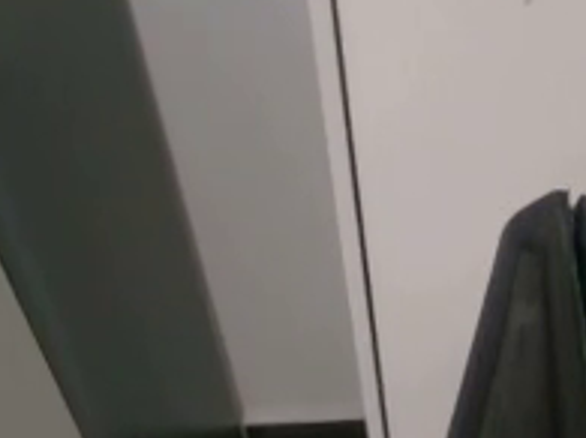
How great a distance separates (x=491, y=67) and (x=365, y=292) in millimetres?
150

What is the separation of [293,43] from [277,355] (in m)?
0.331

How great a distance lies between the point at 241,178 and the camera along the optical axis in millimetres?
807

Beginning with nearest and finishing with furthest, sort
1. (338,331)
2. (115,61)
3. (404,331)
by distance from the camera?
(404,331)
(115,61)
(338,331)

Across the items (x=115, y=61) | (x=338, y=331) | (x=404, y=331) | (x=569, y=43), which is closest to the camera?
(x=569, y=43)

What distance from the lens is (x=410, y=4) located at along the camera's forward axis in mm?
406

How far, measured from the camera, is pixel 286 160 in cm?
78.8

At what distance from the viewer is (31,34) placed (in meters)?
0.567

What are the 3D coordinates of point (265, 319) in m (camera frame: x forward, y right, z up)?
(0.903, -0.021, -0.091)

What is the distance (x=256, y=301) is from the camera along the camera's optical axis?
89.1cm

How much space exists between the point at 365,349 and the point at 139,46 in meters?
0.315

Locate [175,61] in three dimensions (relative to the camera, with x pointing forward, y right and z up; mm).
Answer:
(748, -80, 113)

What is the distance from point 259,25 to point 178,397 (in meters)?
0.296

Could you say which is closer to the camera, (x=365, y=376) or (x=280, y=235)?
(x=365, y=376)

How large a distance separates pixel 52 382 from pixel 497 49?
1.079 feet

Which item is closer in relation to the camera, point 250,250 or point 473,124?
point 473,124

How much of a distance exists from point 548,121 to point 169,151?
1.397ft

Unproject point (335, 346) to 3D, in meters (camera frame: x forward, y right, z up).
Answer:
(0.912, 0.041, -0.118)

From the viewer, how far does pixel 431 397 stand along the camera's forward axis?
1.845 feet

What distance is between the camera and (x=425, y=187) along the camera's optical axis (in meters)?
0.466

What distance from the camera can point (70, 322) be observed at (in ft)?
1.952

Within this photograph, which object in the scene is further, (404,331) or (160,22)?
(160,22)

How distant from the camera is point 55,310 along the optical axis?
57.6cm
